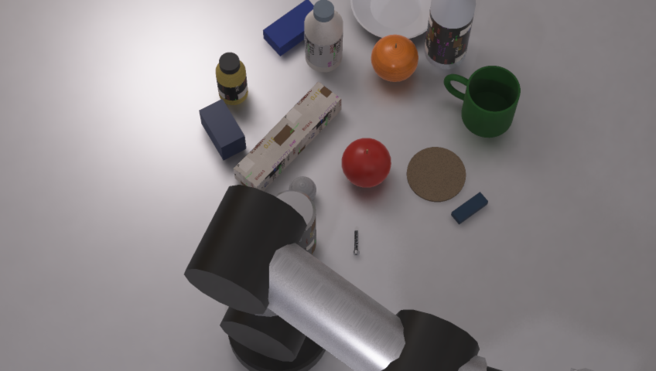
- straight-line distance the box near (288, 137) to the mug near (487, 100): 0.31 m
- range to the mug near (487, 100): 2.00 m
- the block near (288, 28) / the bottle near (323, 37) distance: 0.11 m
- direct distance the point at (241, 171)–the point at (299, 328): 0.39 m
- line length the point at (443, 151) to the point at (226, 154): 0.32 m
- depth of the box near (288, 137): 1.93 m
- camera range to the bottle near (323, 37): 1.93 m
